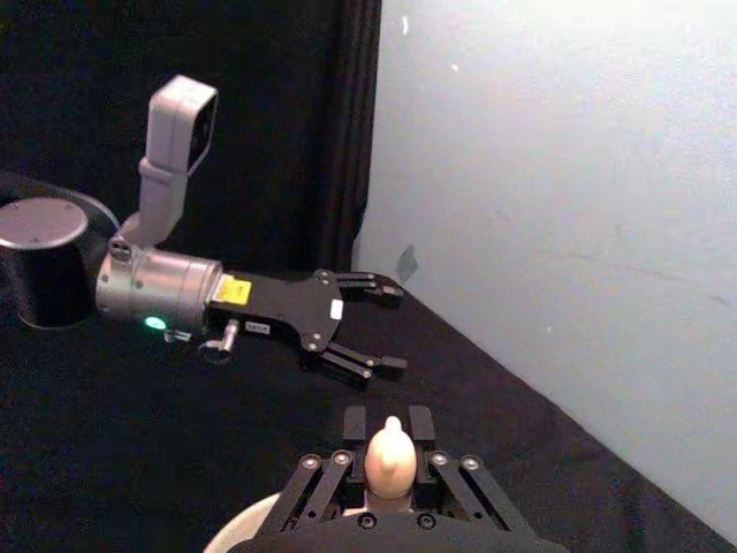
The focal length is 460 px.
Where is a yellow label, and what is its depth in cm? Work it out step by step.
Position in the image: (234, 290)
Edges: (218, 287), (249, 294)
Size in the image = sqrt((249 - 218)^2 + (294 - 287)^2) = 32 px
Physical size: about 2.3 cm
Distance = focal length * physical size / size in the image = 460 * 2.3 / 32 = 33.1 cm
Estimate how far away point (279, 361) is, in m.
0.521
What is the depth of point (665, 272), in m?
0.401
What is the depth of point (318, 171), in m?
0.986
